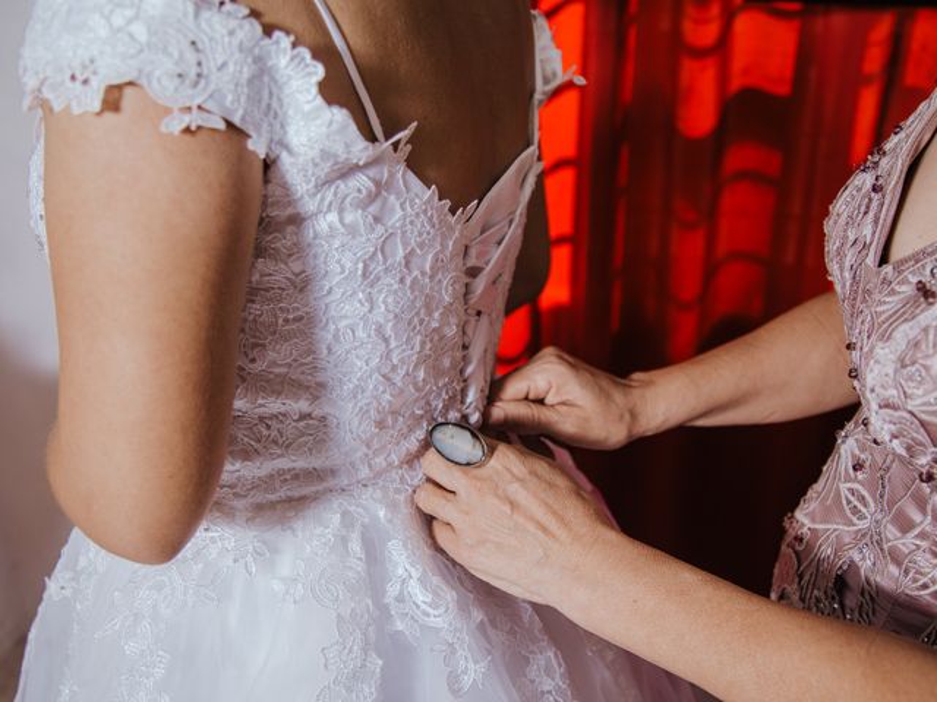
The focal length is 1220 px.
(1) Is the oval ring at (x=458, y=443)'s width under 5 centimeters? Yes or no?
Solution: yes
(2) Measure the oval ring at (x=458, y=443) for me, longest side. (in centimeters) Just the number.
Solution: 3.5
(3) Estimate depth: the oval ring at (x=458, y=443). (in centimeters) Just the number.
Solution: 67.8
